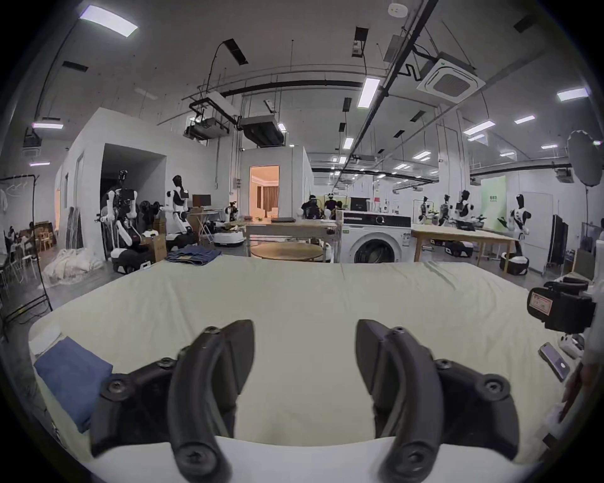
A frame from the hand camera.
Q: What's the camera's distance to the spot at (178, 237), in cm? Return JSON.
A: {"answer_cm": 293.6}
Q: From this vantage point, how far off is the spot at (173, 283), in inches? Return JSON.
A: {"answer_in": 22.3}
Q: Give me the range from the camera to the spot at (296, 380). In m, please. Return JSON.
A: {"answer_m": 0.255}
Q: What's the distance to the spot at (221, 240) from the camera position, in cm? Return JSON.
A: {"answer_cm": 360.2}
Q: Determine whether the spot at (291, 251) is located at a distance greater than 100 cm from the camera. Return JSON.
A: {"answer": true}
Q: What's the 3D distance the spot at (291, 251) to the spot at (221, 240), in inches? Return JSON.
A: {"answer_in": 96.6}
